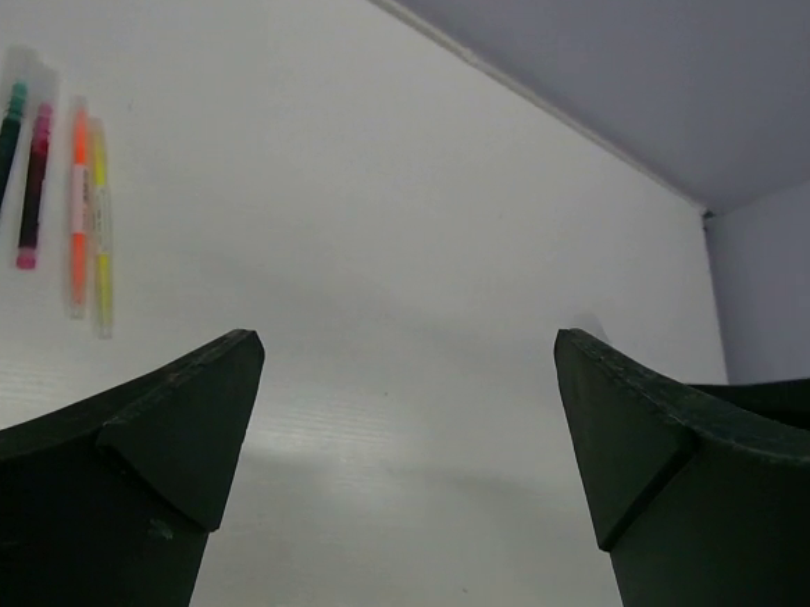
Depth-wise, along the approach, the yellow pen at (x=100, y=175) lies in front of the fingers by 8.0 in.
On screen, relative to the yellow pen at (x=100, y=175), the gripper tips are lower.
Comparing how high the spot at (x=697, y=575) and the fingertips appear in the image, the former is lower.
